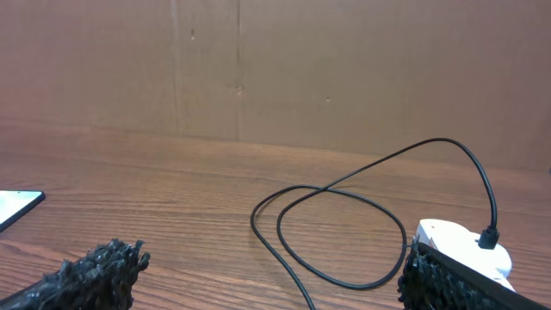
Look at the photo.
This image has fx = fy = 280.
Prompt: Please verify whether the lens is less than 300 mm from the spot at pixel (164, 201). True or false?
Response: False

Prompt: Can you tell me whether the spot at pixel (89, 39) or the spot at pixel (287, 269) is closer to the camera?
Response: spot at pixel (287, 269)

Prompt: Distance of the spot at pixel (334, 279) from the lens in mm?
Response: 306

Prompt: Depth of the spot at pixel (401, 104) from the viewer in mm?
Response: 561

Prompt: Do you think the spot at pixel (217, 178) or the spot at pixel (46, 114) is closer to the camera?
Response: spot at pixel (217, 178)

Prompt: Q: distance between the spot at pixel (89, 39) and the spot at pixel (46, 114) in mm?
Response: 241

